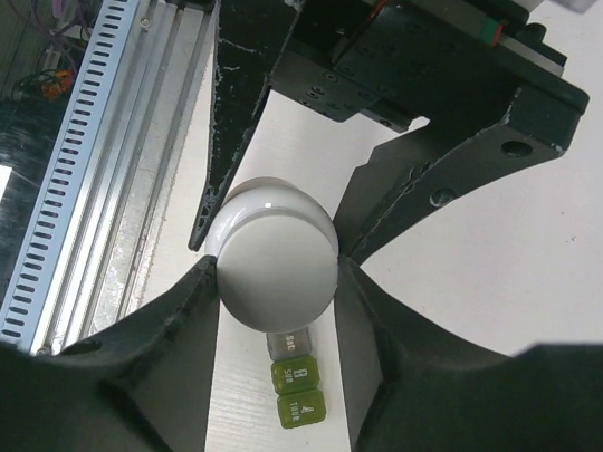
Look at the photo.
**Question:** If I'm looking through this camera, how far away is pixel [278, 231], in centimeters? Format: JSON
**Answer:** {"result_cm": 13.4}

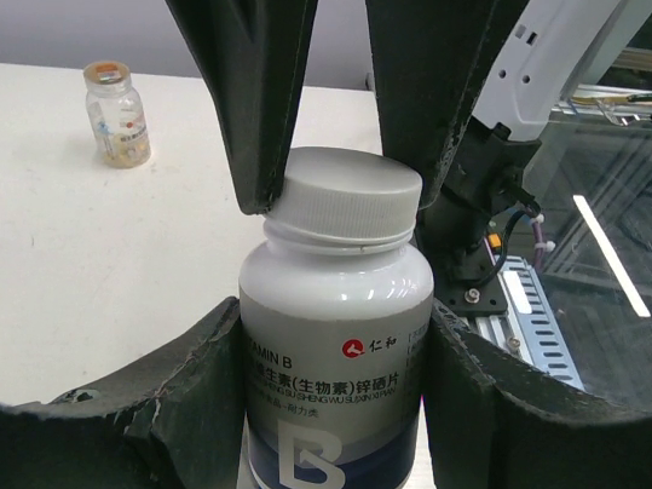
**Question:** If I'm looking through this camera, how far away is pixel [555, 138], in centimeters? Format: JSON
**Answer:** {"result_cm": 63.6}

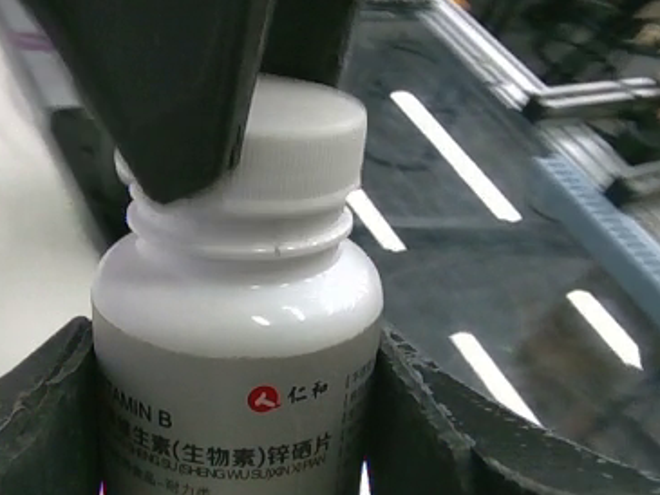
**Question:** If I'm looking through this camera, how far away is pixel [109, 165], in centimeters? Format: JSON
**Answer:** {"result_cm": 47.4}

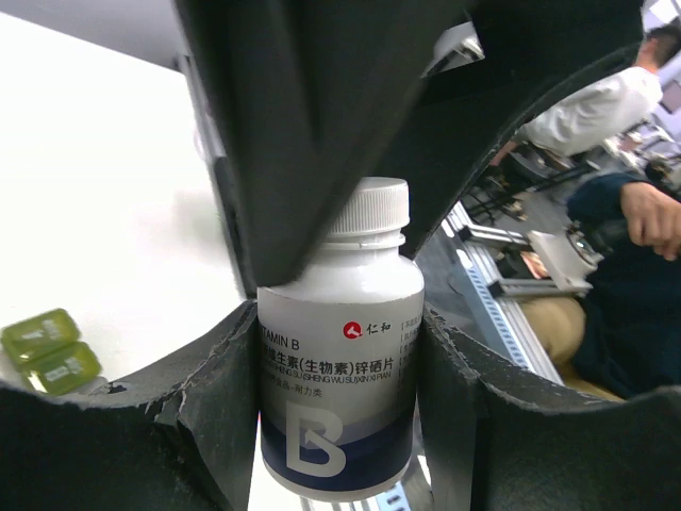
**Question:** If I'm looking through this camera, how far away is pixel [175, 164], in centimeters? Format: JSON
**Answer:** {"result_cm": 47.6}

